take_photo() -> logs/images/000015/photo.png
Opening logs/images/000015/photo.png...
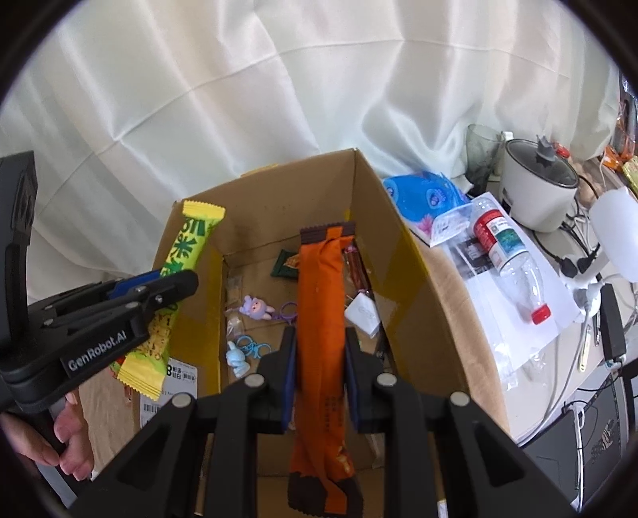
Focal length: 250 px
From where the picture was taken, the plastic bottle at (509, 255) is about 26.3 cm away.
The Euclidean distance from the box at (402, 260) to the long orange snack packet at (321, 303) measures 11.0 cm.
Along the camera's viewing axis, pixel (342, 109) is 30.8 cm out.
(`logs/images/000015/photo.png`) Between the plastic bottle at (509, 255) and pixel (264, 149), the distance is 38.0 cm.
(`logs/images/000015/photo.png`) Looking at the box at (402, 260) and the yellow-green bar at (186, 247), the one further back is the box.
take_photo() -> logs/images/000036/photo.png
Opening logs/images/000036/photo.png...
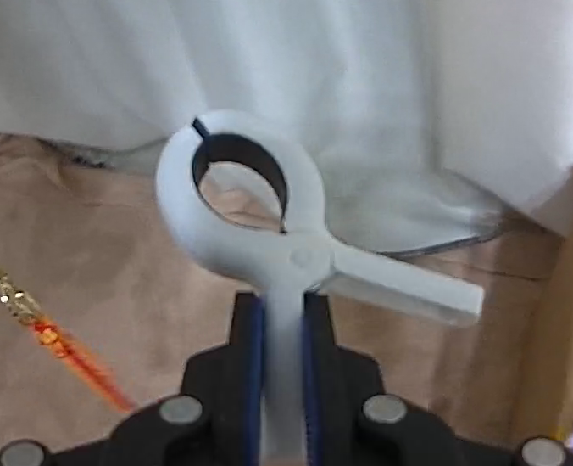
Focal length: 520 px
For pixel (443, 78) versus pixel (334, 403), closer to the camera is pixel (334, 403).
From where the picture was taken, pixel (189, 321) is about 40.4 cm away.
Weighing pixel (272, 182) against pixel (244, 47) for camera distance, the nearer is pixel (272, 182).
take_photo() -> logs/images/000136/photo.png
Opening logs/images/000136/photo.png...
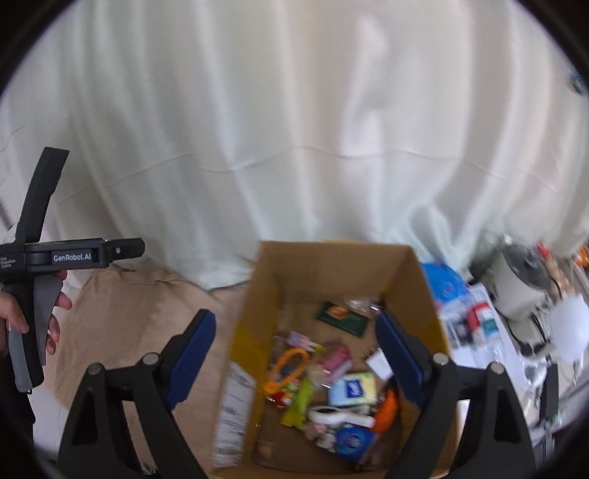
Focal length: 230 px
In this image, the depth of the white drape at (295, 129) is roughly 30.1 cm.
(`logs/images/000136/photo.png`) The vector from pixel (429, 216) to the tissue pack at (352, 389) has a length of 35.7 cm.
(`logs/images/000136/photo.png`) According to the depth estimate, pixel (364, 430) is 21.6 cm from the camera.
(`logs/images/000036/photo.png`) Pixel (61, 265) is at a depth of 46.0 cm.
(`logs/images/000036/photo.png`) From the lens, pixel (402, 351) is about 36.1 cm away.
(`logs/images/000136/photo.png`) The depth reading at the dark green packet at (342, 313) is 40.5 cm.
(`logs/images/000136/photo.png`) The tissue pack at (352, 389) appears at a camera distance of 28.4 cm.
